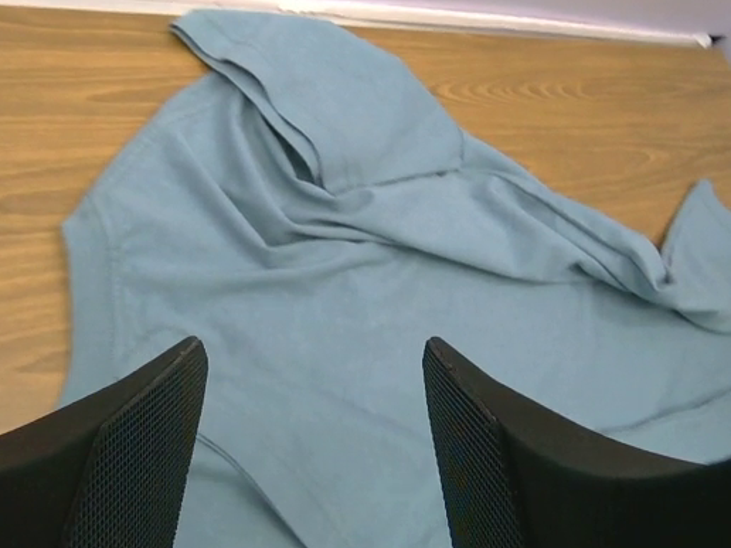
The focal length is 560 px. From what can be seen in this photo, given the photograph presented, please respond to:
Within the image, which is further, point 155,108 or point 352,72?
point 352,72

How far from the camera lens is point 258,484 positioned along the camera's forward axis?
0.291 m

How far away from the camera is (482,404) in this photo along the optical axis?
97 millimetres

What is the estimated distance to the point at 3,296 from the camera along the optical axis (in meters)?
0.276

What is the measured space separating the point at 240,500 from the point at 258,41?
0.287m

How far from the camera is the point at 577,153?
0.496 metres

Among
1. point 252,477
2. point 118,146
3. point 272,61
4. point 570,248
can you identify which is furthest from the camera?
point 570,248

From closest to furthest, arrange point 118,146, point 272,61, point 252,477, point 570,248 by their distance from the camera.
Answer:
point 252,477, point 118,146, point 272,61, point 570,248

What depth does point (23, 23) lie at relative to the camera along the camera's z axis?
13.24 inches

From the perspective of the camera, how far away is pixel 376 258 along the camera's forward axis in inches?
14.52

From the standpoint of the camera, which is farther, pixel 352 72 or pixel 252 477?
pixel 352 72

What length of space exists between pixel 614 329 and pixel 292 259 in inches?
10.16

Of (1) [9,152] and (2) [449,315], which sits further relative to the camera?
(2) [449,315]

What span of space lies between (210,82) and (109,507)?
1.080 feet

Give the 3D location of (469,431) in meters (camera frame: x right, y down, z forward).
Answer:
(0.019, 0.029, 0.101)

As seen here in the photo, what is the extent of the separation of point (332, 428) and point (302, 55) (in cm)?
24.5

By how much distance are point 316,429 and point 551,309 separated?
204 mm

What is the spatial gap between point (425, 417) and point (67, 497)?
0.943ft

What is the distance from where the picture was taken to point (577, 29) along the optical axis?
57.1 cm

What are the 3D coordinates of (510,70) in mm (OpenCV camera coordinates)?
(129, -182, 503)

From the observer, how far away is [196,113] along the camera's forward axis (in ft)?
1.149

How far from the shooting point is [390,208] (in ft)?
1.208

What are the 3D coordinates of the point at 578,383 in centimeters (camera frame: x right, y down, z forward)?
(15.1, 7.8, 40.1)
